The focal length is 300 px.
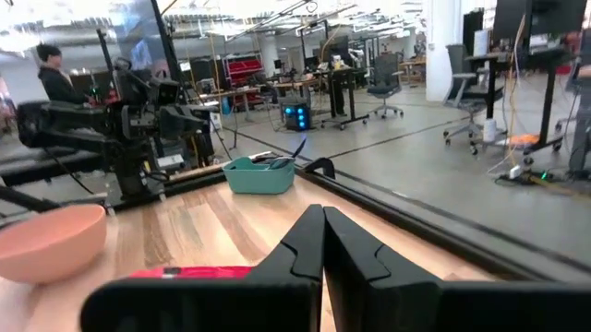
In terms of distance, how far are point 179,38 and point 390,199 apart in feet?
14.531

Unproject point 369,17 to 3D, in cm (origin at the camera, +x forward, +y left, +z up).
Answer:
(544.4, -136.6, 273.1)

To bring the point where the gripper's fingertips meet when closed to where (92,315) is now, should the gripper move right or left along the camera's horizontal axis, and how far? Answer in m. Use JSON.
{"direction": "left", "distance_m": 0.034}

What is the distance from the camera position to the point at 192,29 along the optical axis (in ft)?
16.476

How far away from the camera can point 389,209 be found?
0.494 m

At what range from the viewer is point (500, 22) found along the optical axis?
2.798 m

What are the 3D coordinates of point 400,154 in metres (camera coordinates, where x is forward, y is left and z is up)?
(3.638, -1.278, 0.148)

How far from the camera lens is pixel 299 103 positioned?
5.436 metres

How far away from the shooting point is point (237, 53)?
5306 mm

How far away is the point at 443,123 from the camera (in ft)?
15.581

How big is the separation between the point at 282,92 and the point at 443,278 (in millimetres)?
5765

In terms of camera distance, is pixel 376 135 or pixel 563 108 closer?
pixel 563 108

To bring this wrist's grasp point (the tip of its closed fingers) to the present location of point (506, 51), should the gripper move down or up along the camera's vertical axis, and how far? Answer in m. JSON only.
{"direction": "up", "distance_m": 1.103}

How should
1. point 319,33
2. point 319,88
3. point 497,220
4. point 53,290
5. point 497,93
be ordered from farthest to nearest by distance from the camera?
1. point 319,88
2. point 319,33
3. point 497,93
4. point 497,220
5. point 53,290

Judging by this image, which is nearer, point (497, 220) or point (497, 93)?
point (497, 220)

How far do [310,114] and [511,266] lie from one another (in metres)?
5.308

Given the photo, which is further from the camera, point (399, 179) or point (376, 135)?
point (376, 135)

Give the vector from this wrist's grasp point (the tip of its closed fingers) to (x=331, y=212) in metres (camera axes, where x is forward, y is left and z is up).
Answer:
(-0.012, -0.001, 0.004)

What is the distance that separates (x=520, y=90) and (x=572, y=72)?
1.325ft

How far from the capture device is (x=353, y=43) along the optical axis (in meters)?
5.537

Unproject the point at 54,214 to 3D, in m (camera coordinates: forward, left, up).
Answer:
(0.504, 0.406, -0.081)

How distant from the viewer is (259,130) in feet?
18.585

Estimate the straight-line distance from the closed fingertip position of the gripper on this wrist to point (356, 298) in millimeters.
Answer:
46

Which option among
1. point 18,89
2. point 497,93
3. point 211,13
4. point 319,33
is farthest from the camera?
point 319,33

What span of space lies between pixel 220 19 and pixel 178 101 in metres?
5.151

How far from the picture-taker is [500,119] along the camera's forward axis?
10.908ft

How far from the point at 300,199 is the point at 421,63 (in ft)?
19.591
